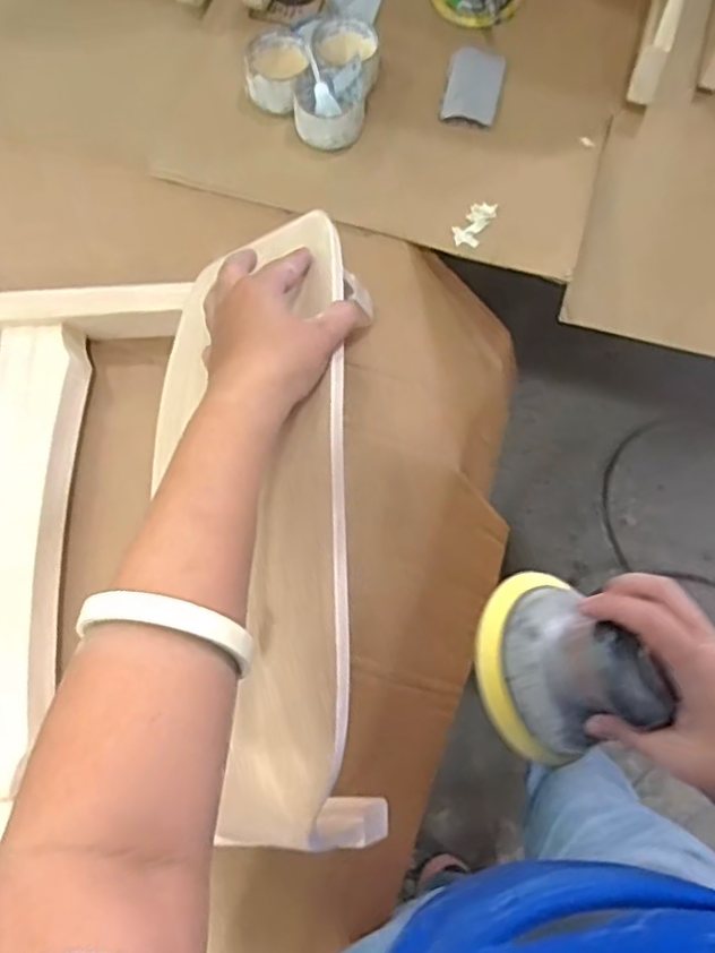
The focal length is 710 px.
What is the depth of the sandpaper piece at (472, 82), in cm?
87.2
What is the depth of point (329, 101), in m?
0.812
